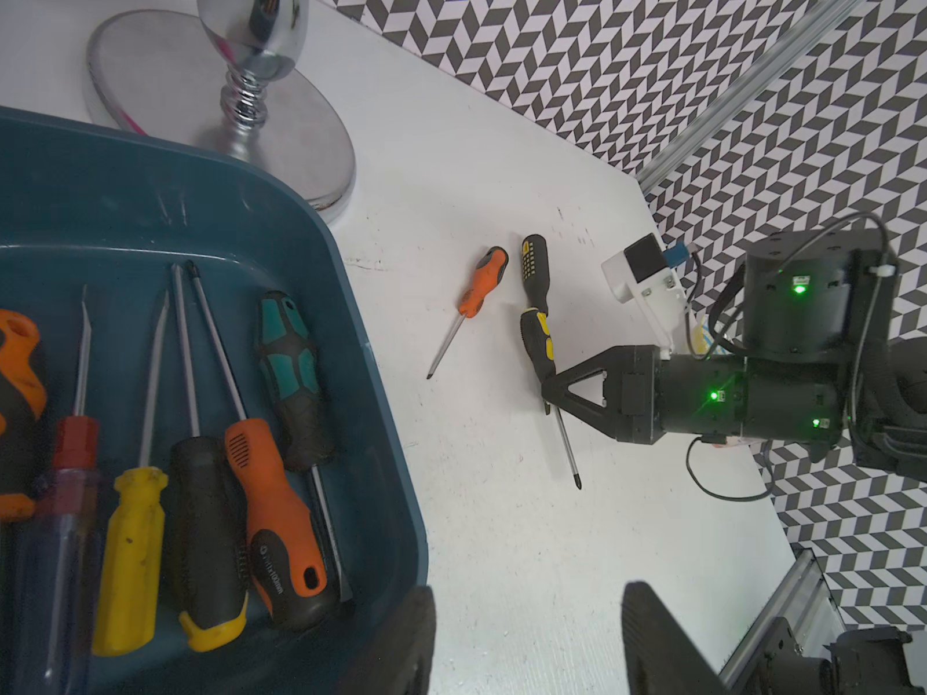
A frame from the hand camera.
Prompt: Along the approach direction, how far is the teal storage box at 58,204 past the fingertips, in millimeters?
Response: around 131 mm

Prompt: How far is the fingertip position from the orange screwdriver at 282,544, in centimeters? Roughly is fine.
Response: around 14 cm

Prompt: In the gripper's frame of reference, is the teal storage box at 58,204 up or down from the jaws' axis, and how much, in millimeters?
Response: 71 mm up

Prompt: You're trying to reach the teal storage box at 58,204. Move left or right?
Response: left

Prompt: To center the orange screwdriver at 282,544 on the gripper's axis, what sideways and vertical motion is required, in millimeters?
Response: 106 mm left, then 63 mm down

